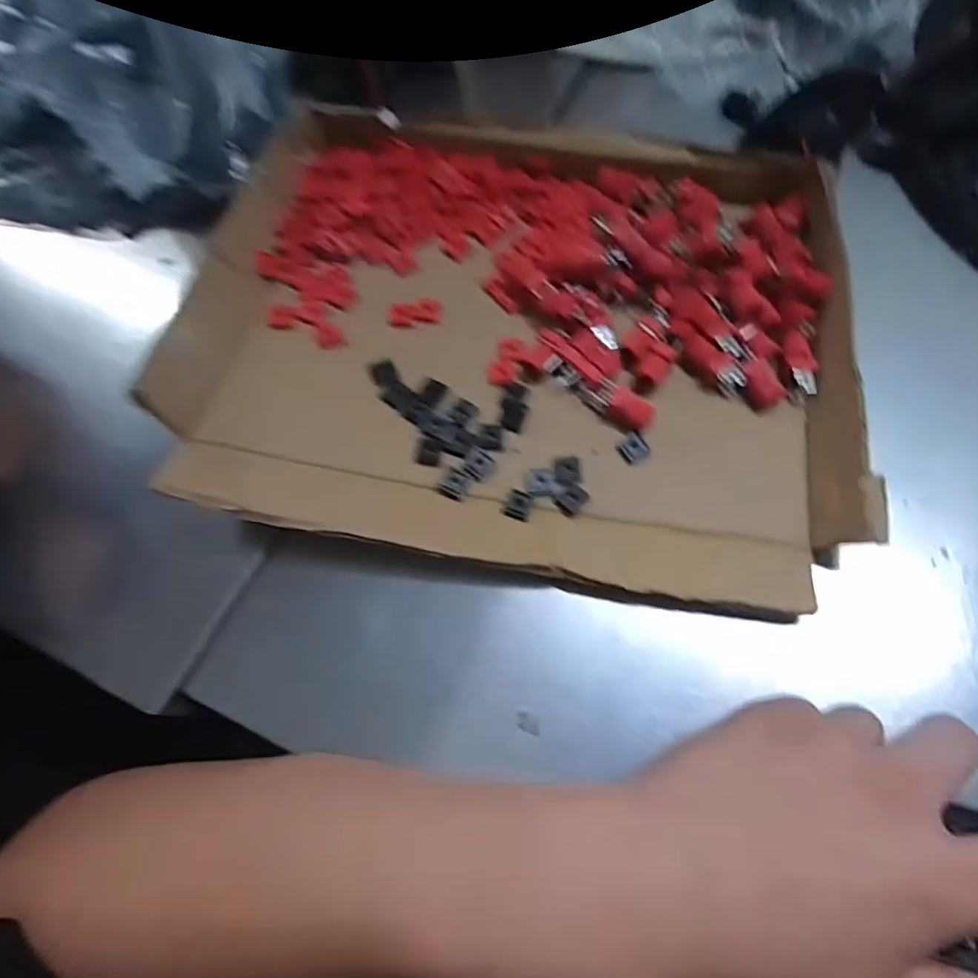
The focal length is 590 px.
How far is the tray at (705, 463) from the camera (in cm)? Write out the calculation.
Edge pixels: (132, 383), (886, 487)
True size ≈ 40.4 cm
Size in pixels = √((886 − 132)² + (487 − 383)²) = 761 px
Distance from the camera = focal length × true size / size in pixels = 590 × 40.4 / 761 = 31.3 cm
